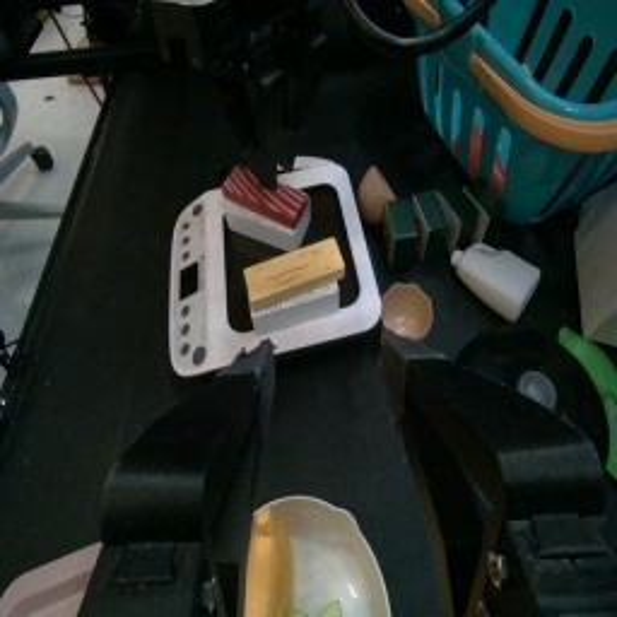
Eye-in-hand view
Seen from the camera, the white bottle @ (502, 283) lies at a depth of 35.8 cm.
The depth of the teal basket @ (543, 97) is 28.6 cm.
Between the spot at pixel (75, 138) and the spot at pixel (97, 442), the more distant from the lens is the spot at pixel (75, 138).
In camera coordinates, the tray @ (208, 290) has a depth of 37.2 cm.
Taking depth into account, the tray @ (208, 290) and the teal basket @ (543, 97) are 31.1 cm apart.
